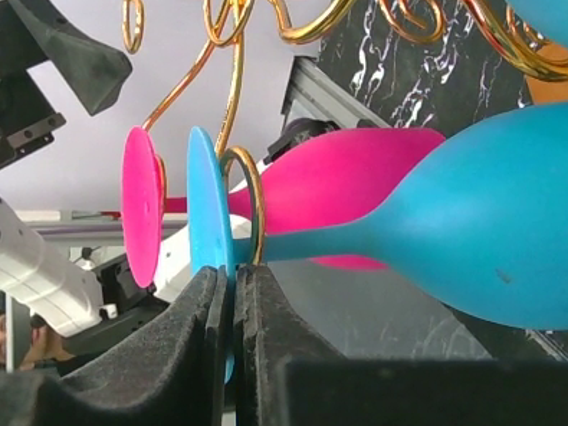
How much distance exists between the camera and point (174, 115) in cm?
83.6

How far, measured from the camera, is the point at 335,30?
77.1cm

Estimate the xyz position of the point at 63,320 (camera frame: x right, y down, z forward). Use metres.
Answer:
(-0.233, 0.113, 0.588)

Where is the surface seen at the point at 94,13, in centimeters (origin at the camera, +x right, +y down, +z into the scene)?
(-24.6, -25.8, 71.9)

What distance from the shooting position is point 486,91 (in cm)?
52.4

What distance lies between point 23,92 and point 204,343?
1.148ft

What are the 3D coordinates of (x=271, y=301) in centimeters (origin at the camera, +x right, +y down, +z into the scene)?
(-0.3, 1.7, 11.1)

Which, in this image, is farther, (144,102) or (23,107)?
(144,102)

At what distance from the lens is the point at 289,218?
287mm

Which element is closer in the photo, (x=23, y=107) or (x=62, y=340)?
(x=23, y=107)

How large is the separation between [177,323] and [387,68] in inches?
23.99

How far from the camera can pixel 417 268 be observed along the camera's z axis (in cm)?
17.8

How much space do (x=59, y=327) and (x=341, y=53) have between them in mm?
486

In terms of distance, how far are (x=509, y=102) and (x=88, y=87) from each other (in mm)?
351

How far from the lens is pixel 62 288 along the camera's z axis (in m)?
0.56

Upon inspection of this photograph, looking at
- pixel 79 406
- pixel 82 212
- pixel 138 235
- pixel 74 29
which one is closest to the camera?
pixel 79 406

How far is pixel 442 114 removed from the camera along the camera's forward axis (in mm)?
580

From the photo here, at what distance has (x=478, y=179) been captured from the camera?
0.560 ft

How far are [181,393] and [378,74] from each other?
64.3 cm

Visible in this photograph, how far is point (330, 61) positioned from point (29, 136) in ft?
1.62

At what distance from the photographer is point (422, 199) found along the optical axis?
177 millimetres

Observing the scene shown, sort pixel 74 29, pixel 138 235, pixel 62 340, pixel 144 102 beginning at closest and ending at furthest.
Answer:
pixel 138 235 < pixel 74 29 < pixel 62 340 < pixel 144 102

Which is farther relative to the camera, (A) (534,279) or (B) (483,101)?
(B) (483,101)
